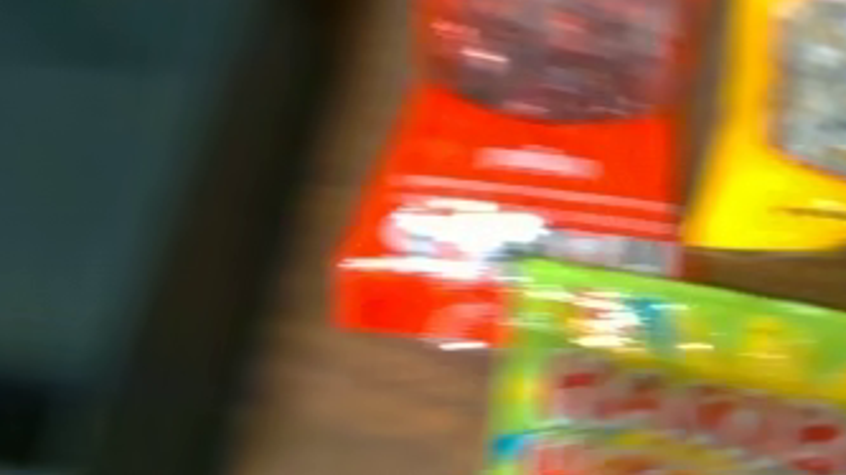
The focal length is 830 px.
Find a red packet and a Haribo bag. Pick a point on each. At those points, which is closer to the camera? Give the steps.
Red packet: at (529, 166), depth: about 26.4 cm
Haribo bag: at (710, 412), depth: about 23.2 cm
Compare the depths: 23.2 < 26.4
Answer: Haribo bag
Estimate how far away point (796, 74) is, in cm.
26.2
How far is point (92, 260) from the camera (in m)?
0.31
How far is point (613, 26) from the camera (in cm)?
28.2
